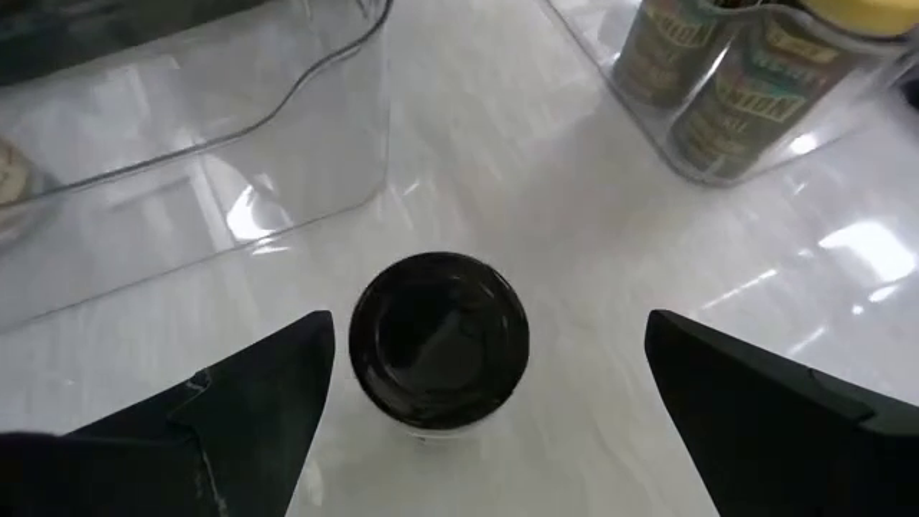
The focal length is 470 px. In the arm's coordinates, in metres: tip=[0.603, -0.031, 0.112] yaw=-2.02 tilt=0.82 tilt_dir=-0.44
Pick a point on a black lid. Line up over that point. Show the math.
Black lid: at (438, 345)
Spot straight below the gripper: (500, 345)
Gap right in the picture ≈ -0.016 m
Gap up in the picture ≈ 0.000 m
Picture right, in the arm's axes = (cos(yaw), sin(yaw)) = (cos(-2.02), sin(-2.02)) = (-0.434, -0.901)
Picture up, in the arm's axes = (-sin(yaw), cos(yaw)) = (0.901, -0.434)
Move = gap right · picture right + gap up · picture up = -0.016 · (-0.434, -0.901) + 0.000 · (0.901, -0.434) = (0.007, 0.014) m
New position = tip + move = (0.603, -0.031) + (0.007, 0.014) = (0.610, -0.017) m
Distance to move = √(0.007² + 0.014²) = 0.016 m
Lined up already (within 0.02 m)? 0.016 < 0.02, so yes
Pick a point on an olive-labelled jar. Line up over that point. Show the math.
Olive-labelled jar: at (675, 42)
Spot straight below the gripper: (500, 345)
Gap right in the picture ≈ 0.096 m
Gap up in the picture ≈ 0.165 m
Picture right, in the arm's axes = (cos(yaw), sin(yaw)) = (cos(-2.02), sin(-2.02)) = (-0.434, -0.901)
Picture up, in the arm's axes = (-sin(yaw), cos(yaw)) = (0.901, -0.434)
Move = gap right · picture right + gap up · picture up = 0.096 · (-0.434, -0.901) + 0.165 · (0.901, -0.434) = (0.107, -0.158) m
New position = tip + move = (0.603, -0.031) + (0.107, -0.158) = (0.710, -0.189) m
Distance to move = √(0.107² + (-0.158)²) = 0.191 m
Lined up already (within 0.02 m)? 0.191 ≥ 0.02, so no
